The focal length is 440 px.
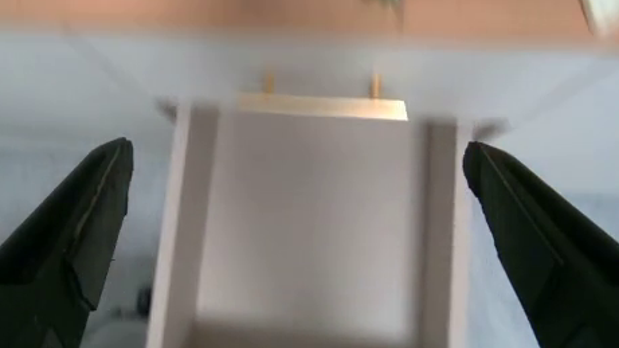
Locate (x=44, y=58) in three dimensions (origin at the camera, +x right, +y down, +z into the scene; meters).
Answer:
(-0.204, -0.089, 0.320)

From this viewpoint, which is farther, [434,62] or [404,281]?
[404,281]

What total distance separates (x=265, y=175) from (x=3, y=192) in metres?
0.815

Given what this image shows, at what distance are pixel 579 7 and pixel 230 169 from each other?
478 mm

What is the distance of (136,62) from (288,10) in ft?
0.468

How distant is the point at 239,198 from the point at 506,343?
63.6cm

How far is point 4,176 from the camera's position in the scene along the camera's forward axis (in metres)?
1.041

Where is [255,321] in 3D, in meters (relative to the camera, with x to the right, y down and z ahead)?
(-0.078, 0.211, 0.630)

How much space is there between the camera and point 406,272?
1.996ft

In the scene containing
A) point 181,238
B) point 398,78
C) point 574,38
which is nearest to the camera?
point 574,38

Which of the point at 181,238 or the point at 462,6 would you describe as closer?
the point at 462,6

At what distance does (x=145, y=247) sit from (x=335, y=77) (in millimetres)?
825

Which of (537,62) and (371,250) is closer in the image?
(537,62)

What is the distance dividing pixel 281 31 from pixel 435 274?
40.3cm

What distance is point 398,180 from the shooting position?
61.4 centimetres

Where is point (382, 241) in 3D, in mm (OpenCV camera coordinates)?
(97, 91, 614)

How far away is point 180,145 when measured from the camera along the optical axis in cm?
50.7

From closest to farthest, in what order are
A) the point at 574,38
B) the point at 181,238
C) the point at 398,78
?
the point at 574,38 → the point at 398,78 → the point at 181,238

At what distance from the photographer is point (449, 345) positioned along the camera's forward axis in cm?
47.5

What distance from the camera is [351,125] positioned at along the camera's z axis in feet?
2.036

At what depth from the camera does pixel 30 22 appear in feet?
0.835

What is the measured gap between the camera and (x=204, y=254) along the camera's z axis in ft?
2.052

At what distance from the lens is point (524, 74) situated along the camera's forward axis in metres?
0.308
